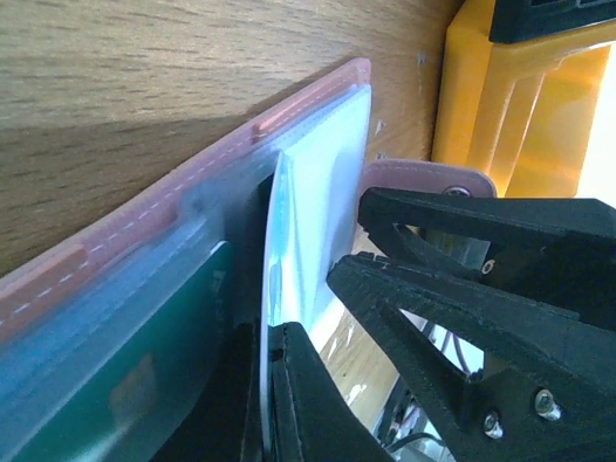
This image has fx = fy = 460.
To reach the teal credit card, the hand has to go left.
